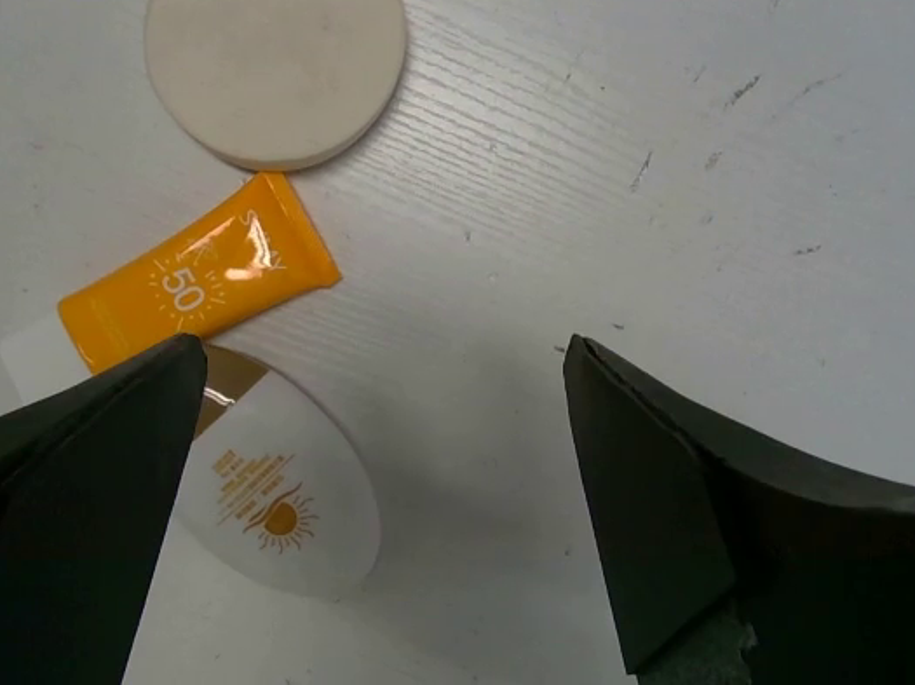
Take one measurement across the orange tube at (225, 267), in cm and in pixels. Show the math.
Real size ≈ 8.9 cm
Endpoints: (79, 350), (309, 221)
Apparent size = √((309 − 79)² + (350 − 221)²) = 264 px
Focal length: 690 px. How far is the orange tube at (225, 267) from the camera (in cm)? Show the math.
Distance = focal length × real size ÷ apparent size = 690 × 8.9 ÷ 264 = 23.3 cm
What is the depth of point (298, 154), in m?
0.226
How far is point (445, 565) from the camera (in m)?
0.248
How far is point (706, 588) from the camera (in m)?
0.081
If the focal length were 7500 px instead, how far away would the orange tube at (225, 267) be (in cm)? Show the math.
Distance = focal length × real size ÷ apparent size = 7500 × 8.9 ÷ 264 = 252.8 cm
